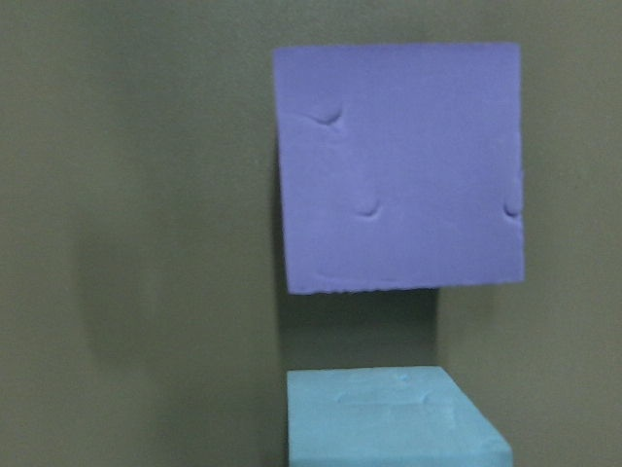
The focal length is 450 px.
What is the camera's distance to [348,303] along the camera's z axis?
0.176 meters

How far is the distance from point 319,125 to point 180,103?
0.077 meters

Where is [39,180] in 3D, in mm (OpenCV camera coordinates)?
(-100, -19, 165)

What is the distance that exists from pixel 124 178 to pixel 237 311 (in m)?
0.065

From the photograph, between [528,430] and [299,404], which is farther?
[528,430]

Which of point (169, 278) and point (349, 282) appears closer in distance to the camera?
point (349, 282)

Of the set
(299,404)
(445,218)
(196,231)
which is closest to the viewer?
(445,218)

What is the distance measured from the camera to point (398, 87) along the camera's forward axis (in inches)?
4.33

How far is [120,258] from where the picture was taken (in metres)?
0.169

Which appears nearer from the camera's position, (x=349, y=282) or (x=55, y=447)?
(x=349, y=282)

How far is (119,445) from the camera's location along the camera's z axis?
0.579ft

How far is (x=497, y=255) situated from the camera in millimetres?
115

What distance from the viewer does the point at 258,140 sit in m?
0.167

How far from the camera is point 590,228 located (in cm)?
17.8

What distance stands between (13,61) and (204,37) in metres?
0.069

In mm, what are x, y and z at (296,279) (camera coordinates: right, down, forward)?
(-4, 12, 113)

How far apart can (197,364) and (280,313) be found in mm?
38

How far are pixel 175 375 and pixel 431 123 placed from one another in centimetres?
13.3

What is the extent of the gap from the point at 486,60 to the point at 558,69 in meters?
0.082

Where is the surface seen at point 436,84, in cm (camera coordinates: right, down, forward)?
(3.1, -3.6, 11.0)

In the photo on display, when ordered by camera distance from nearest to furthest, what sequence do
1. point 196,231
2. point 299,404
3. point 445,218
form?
point 445,218, point 299,404, point 196,231

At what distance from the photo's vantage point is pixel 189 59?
16.3 cm

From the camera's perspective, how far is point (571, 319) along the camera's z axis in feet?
0.597
